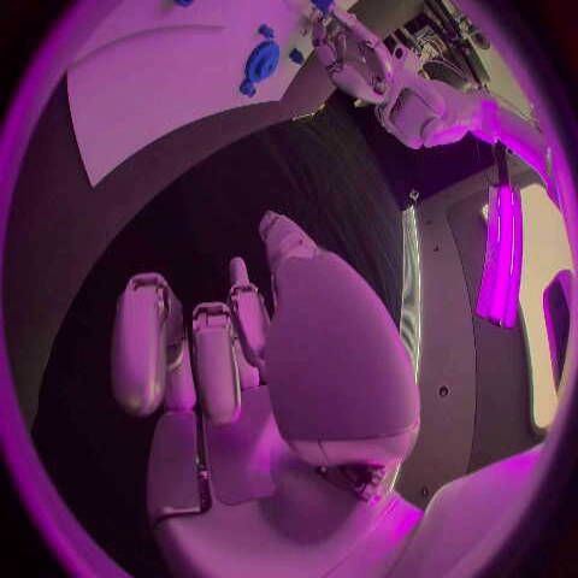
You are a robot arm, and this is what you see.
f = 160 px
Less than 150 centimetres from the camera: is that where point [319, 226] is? Yes.
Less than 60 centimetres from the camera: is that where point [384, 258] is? No.
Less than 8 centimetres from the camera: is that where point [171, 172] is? No.
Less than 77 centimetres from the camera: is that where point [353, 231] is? No.
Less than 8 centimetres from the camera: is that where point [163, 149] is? No.
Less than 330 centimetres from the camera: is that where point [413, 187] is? Yes.
